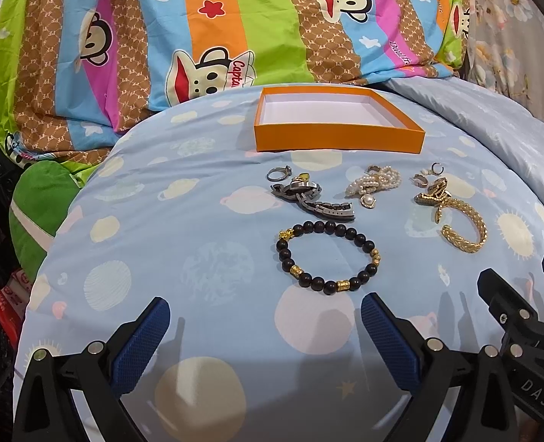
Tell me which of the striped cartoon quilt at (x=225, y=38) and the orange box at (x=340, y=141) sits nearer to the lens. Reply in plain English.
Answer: The striped cartoon quilt at (x=225, y=38) and the orange box at (x=340, y=141) differ in depth, and the closer of them is the orange box.
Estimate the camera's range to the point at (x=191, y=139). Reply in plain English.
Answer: The distance between the lens and the point at (x=191, y=139) is 30.4 centimeters.
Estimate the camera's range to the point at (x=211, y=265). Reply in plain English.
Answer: The distance between the camera and the point at (x=211, y=265) comes out to 15.4 centimeters.
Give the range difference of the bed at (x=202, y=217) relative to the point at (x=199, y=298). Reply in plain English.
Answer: Relative to the point at (x=199, y=298), the bed at (x=202, y=217) is further back by 5.2 centimeters.
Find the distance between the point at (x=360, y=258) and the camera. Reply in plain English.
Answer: The z-distance from the camera to the point at (x=360, y=258) is 15.1 centimeters.
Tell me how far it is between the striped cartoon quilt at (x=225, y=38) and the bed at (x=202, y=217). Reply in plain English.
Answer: The distance of the striped cartoon quilt at (x=225, y=38) from the bed at (x=202, y=217) is about 49.8 centimeters.
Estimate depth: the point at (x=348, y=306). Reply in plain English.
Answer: From the viewpoint of this photo, the point at (x=348, y=306) is 12.7 centimeters away.
